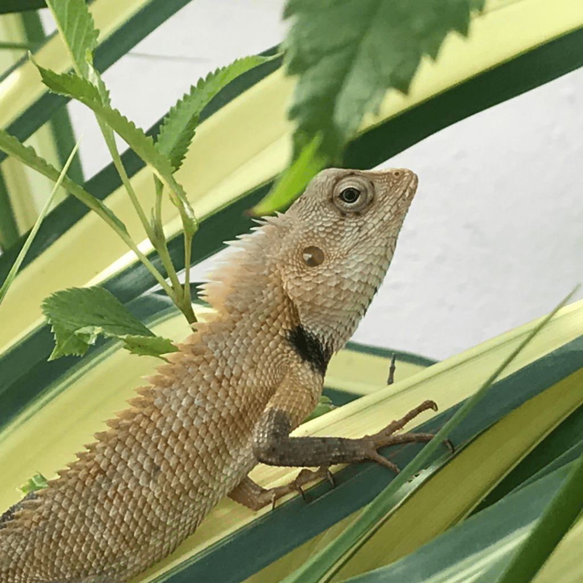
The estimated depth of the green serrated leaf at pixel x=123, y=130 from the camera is 11 centimeters.
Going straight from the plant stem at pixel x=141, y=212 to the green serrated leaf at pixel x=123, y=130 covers 3 centimeters.
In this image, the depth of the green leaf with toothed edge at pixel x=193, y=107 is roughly 13 centimeters.
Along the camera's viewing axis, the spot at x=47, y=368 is 19 centimeters out.
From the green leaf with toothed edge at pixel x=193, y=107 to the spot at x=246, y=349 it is 5 centimeters.
